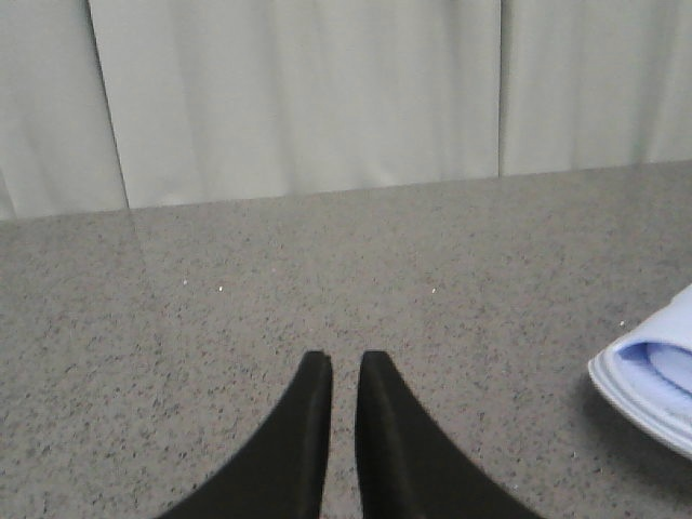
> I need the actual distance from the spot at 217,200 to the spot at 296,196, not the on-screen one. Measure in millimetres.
89 millimetres
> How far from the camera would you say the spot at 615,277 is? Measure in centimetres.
41.7 centimetres
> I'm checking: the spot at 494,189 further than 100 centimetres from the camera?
no
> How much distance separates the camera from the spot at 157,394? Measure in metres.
0.320 metres
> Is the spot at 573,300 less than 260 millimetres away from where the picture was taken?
no
